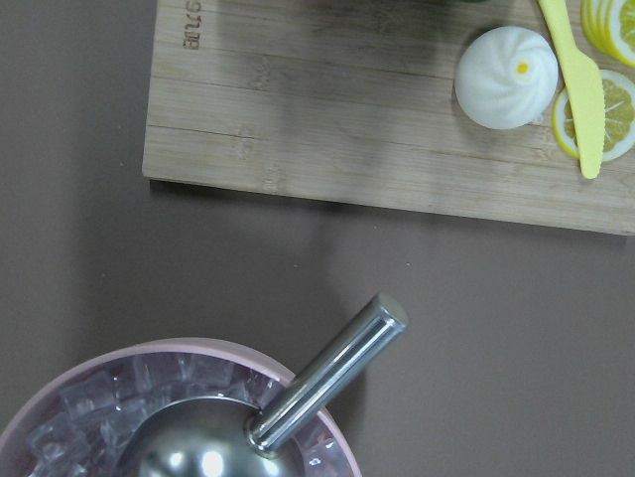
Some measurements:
From the camera's point of view, which is nearer: the point at x=335, y=427 or the point at x=485, y=39?
the point at x=335, y=427
So how far away from us is the point at x=527, y=146 in this picture?
0.299 m
Can you tell how far the point at x=447, y=237 is from the camera?
0.317 m
